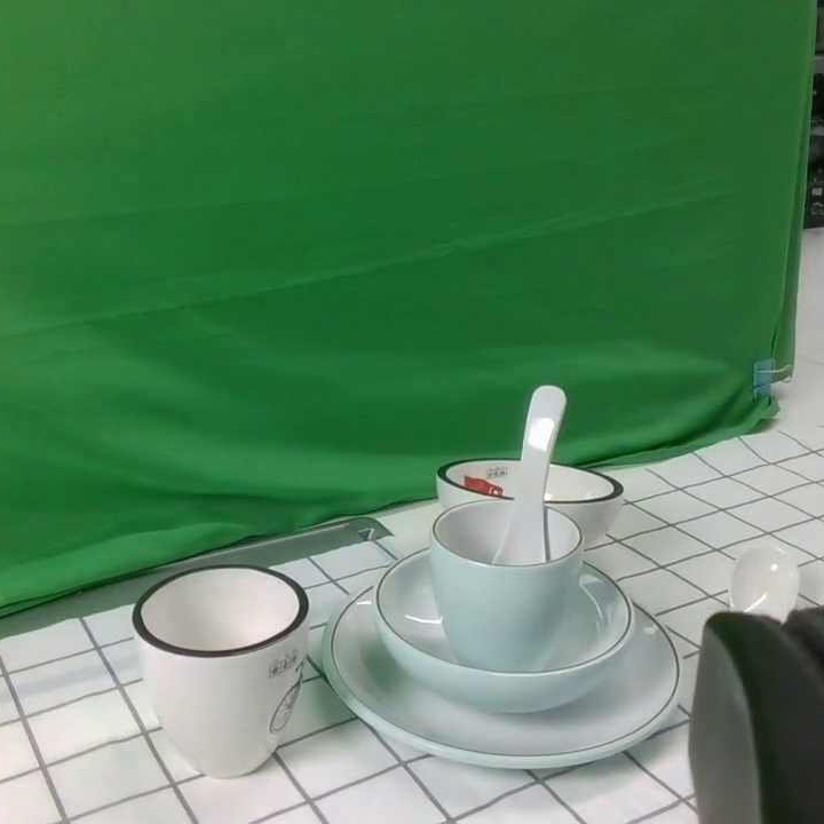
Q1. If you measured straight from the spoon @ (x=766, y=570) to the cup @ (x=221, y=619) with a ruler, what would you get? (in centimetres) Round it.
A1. Estimated: 32 cm.

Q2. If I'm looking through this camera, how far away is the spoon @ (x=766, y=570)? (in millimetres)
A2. It's 605 mm away.

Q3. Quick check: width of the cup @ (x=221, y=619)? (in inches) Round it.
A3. My estimate is 3 in.

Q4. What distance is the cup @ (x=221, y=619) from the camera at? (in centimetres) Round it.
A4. That's 48 cm.

